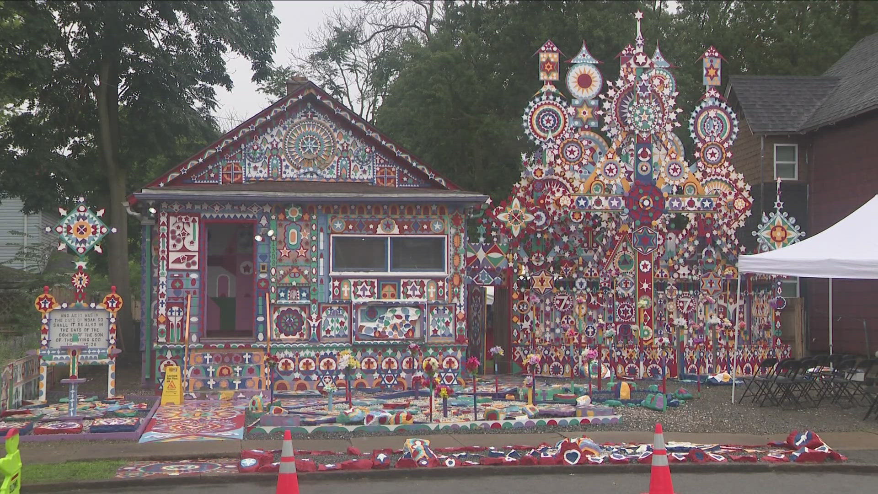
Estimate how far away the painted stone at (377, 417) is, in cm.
1200.8
